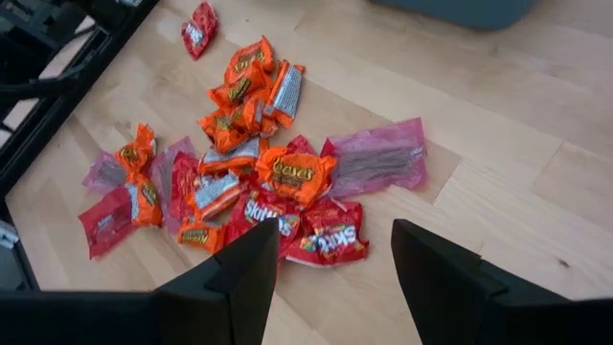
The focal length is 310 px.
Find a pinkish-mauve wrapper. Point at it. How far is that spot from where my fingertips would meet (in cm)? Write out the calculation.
Where the fingertips would meet: pixel (338, 227), depth ≈ 10.9 cm
Pinkish-mauve wrapper: pixel (379, 153), depth ≈ 27.9 cm
Ahead = object depth - fingertip depth = 27.9 - 10.9 = 17.0 cm
Right of the fingertips ≈ 5.3 cm
Down from the fingertips ≈ -3.7 cm
Distance = √(ahead² + right² + down²) = √(17.0² + 5.3² + (-3.7)²) = 18.2 cm
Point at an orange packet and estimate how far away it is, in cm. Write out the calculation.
Pixel: (297, 172)
Edge pixels: (256, 169), (331, 184)
Apparent size = √((331 - 256)² + (184 - 169)²) = 76 px
Actual size ≈ 7.2 cm
Distance = focal length × actual size / apparent size = 310 × 7.2 / 76 = 29.4 cm
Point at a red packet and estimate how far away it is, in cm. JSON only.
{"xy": [105, 219], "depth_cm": 39.4}
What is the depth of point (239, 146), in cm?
33.6
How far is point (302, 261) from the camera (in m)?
0.258
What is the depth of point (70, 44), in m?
0.598
